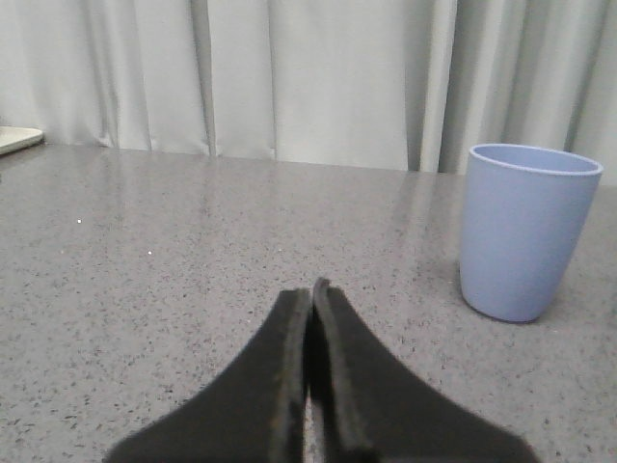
Prompt: I need the actual distance from pixel (x=364, y=281) to pixel (x=81, y=62), not the on-screen one. In centimetres, please. Number only.
Response: 53.2

Prompt: distance from camera to pixel (x=73, y=351), in centimetres? Number only.
Response: 25.8

Prompt: In terms of depth, which comes first from the camera: pixel (x=254, y=236) or pixel (x=524, y=390)?
Response: pixel (x=524, y=390)

Prompt: Is pixel (x=81, y=62) farther from the camera than pixel (x=364, y=281), or is it the other way around?
Response: pixel (x=81, y=62)

Prompt: Find out if pixel (x=305, y=127) is farther than 30 centimetres from the camera
Response: Yes.

Prompt: How far would I have to move to get from pixel (x=48, y=136) to pixel (x=73, y=351) in a straight line, in centimetres? Number only.
Response: 54.3

Prompt: Check: pixel (x=48, y=136) nearer than 40 centimetres to camera?
Response: No.

